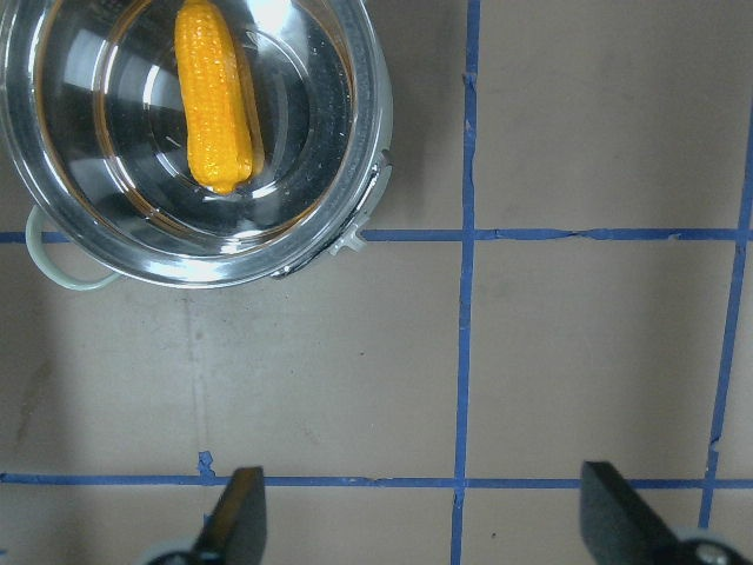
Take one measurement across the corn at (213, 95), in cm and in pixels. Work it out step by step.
Real size ≈ 4.2 cm
Edges: (183, 99), (242, 93)
Apparent size = √((242 − 183)² + (99 − 93)²) = 59 px
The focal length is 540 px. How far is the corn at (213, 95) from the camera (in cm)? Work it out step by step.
Distance from the camera = focal length × real size / apparent size = 540 × 4.2 / 59 = 38.4 cm
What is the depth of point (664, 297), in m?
0.48
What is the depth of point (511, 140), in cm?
45.7
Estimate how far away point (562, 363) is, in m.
0.49
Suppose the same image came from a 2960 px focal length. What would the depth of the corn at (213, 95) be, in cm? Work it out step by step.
Distance from the camera = focal length × real size / apparent size = 2960 × 4.2 / 59 = 210.7 cm
